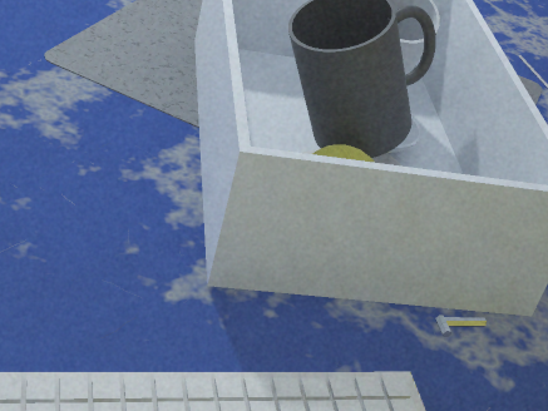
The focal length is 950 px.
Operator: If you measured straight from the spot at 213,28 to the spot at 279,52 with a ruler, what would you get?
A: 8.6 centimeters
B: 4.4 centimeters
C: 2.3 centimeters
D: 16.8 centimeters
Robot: D
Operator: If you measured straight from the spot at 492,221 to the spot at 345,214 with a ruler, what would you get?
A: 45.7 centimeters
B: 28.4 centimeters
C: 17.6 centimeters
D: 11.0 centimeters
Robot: D
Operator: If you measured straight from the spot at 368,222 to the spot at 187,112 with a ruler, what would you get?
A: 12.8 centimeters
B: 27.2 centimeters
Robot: B
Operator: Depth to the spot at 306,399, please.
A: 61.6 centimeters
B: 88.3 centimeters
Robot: A
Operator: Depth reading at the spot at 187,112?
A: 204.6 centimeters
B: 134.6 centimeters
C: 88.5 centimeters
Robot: C
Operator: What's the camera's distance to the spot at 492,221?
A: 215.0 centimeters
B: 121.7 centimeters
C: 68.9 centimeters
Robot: C
